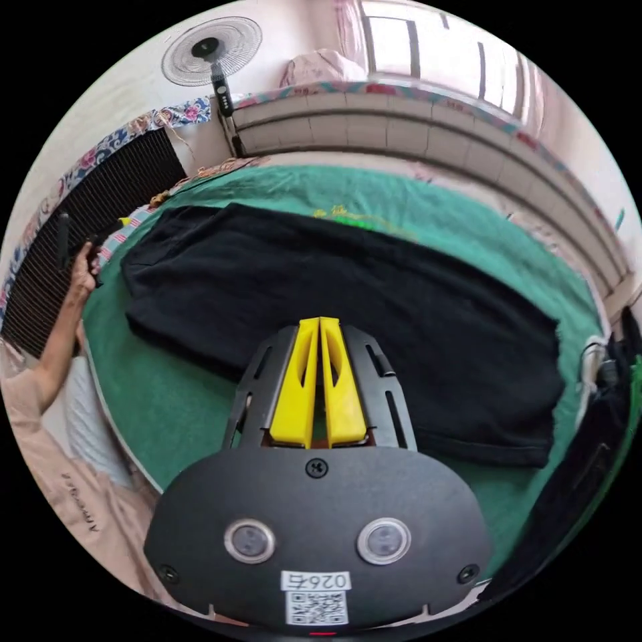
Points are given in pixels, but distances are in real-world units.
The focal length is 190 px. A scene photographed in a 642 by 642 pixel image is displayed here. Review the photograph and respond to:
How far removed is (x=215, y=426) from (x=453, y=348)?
766 millimetres

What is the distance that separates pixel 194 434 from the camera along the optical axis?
46.0cm

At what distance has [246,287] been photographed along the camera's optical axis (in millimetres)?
627

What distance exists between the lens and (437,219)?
0.77m

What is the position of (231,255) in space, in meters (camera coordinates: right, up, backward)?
(-0.359, 0.291, -0.683)

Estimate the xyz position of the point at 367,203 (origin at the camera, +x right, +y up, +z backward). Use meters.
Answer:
(0.254, 0.658, -0.856)

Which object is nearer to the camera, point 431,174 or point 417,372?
point 417,372

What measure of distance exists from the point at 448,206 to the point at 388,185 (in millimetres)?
379

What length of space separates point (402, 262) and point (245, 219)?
71.9 cm

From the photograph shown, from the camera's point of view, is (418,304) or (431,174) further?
(431,174)

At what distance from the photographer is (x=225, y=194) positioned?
1.17 metres

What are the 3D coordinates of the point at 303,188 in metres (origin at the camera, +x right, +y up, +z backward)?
(-0.104, 0.866, -0.988)

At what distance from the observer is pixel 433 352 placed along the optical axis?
0.49 m

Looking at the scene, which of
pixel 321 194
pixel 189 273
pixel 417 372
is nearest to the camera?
pixel 417 372

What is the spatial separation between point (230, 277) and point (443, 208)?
114.4 cm

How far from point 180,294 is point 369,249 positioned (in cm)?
75.1

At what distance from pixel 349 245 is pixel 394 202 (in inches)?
20.44

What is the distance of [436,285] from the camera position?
1.840 feet

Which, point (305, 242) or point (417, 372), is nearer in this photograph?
point (417, 372)

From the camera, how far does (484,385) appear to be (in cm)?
41.9

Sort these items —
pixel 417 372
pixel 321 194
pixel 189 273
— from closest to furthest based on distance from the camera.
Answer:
pixel 417 372, pixel 189 273, pixel 321 194

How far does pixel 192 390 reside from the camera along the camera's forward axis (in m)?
0.52

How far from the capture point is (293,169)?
1.11m
